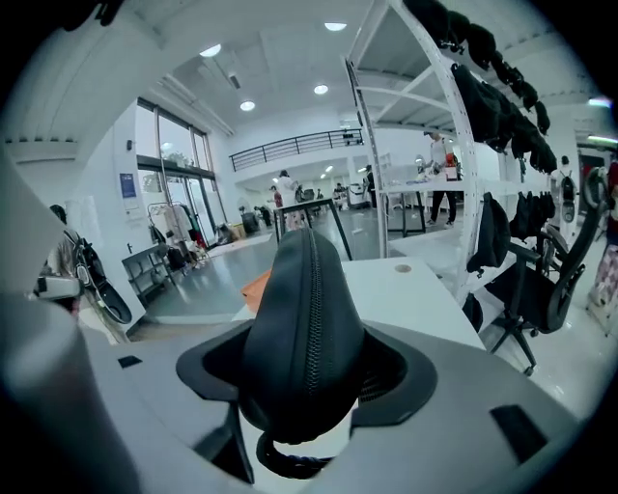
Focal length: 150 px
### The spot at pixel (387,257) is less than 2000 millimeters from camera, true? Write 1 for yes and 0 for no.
1

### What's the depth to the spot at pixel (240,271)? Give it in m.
~2.02 meters

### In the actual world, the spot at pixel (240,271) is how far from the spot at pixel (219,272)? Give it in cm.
~49 centimeters

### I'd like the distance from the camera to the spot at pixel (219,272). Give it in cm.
~217 centimeters

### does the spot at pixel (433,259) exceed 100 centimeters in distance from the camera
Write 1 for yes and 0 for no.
0

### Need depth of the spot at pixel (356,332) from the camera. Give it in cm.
~8 centimeters

